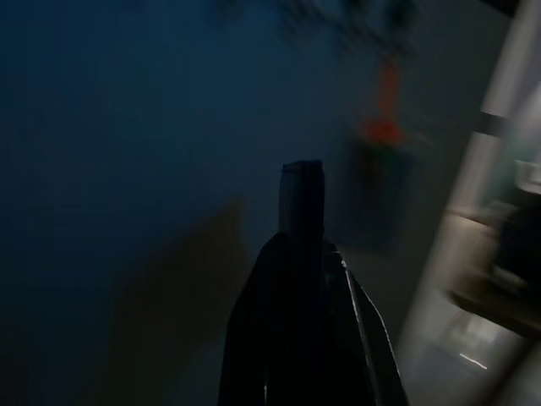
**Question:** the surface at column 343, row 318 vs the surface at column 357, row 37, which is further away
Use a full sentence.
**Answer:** When the surface at column 343, row 318 and the surface at column 357, row 37 are compared by camera distance, the farther is the surface at column 357, row 37.

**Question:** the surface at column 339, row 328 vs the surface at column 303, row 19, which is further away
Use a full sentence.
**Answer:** When the surface at column 339, row 328 and the surface at column 303, row 19 are compared by camera distance, the farther is the surface at column 303, row 19.

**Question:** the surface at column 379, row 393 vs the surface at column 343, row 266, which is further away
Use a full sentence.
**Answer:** When the surface at column 379, row 393 and the surface at column 343, row 266 are compared by camera distance, the farther is the surface at column 343, row 266.

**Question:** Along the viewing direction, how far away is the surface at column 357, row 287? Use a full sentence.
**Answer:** The surface at column 357, row 287 appears at a camera distance of 7.9 cm.

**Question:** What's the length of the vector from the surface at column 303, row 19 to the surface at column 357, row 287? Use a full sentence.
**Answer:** The 3D distance between the surface at column 303, row 19 and the surface at column 357, row 287 comes to 16.9 cm.

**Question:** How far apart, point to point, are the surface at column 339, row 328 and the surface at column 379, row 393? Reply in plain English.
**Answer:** Straight-line distance, the surface at column 339, row 328 to the surface at column 379, row 393: 1.3 cm.

